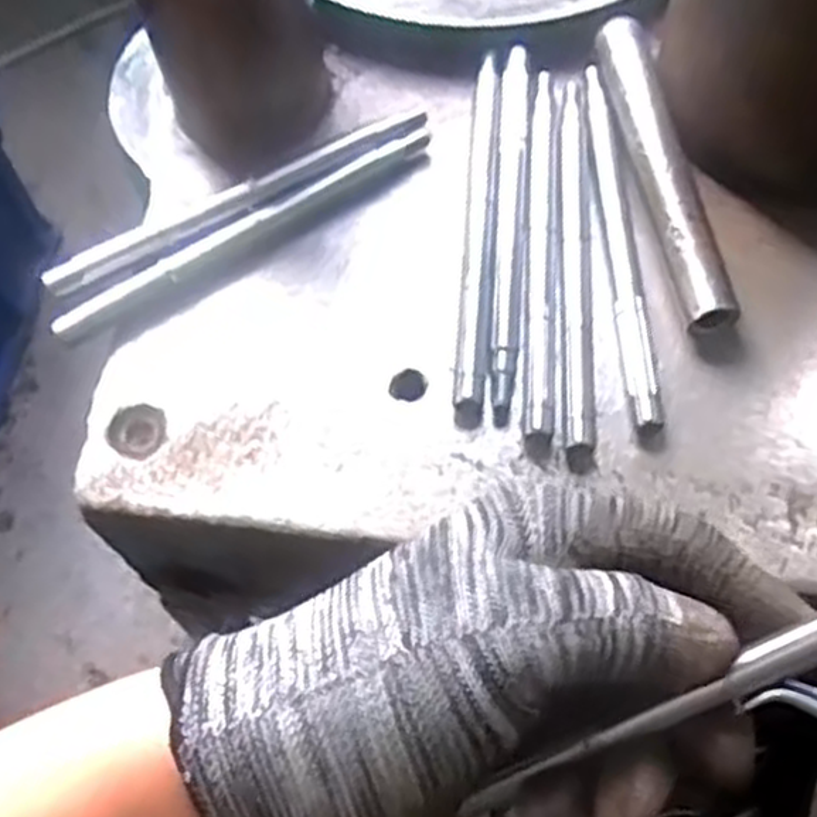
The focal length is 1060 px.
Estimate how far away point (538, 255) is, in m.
0.41
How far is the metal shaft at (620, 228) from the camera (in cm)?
41.5
